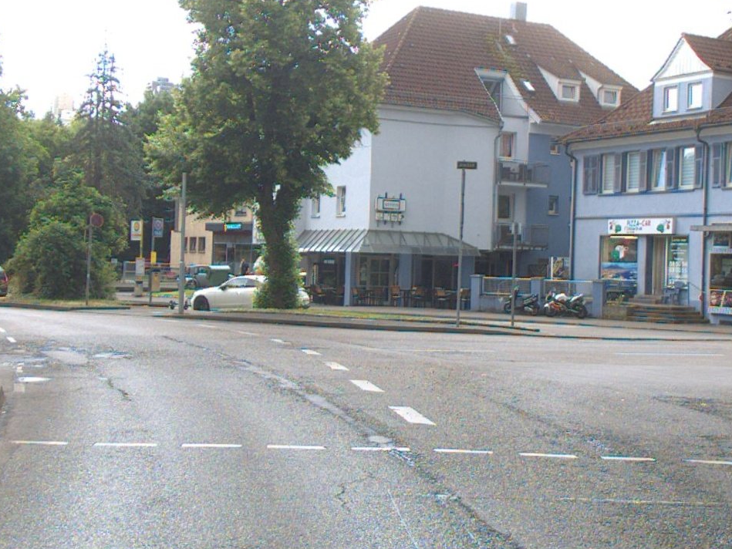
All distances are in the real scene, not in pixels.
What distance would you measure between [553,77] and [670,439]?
52477mm

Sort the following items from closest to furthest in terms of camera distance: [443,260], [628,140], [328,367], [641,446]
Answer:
[641,446]
[328,367]
[628,140]
[443,260]

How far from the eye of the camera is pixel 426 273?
65.9 meters

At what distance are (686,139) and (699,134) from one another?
3.03ft

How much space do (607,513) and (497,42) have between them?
5798 cm

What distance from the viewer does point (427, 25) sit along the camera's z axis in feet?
205

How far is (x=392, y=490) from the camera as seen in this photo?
8.47 m

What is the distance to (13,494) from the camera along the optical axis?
26.1 ft

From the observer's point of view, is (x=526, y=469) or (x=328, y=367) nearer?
(x=526, y=469)

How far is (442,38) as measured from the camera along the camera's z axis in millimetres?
62443

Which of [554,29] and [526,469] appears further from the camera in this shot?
[554,29]

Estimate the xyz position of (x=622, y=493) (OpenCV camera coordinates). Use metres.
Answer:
(1.78, 1.46, 8.71)

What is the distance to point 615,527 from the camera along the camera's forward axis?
742 cm

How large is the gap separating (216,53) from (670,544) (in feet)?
97.1

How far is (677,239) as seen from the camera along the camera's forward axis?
162ft

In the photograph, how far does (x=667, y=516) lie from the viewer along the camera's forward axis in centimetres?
786

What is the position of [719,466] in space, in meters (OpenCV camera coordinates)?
(2.88, 1.49, 10.19)

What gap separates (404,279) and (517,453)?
154 ft

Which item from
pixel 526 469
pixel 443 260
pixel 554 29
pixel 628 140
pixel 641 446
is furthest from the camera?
pixel 554 29

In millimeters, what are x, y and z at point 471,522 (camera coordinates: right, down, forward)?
(636, 1417, 7499)

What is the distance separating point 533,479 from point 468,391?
6.77m

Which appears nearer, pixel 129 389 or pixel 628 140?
pixel 129 389

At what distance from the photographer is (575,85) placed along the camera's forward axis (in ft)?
206
